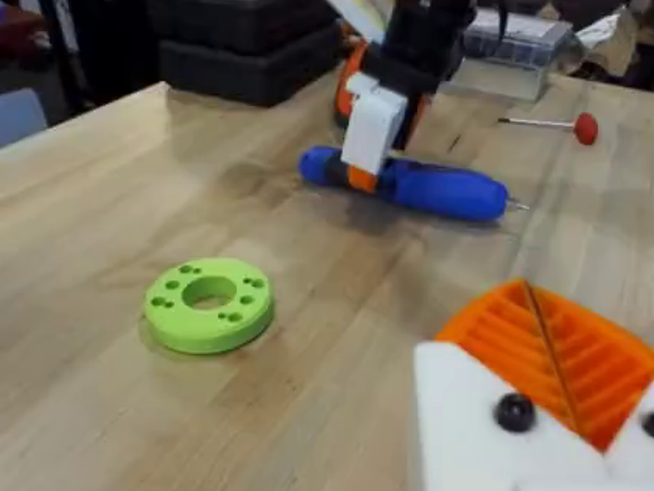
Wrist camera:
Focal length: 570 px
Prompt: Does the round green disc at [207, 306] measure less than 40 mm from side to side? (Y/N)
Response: N

